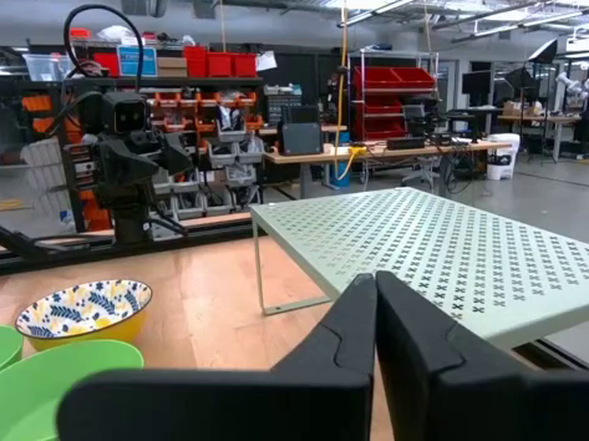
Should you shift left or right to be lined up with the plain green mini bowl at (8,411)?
left
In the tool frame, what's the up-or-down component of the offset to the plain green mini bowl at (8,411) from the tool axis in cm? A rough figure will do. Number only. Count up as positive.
-20
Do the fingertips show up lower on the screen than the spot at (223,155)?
Yes.
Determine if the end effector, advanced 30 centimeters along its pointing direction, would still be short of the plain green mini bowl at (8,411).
No.
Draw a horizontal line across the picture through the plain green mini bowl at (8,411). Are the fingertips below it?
No.
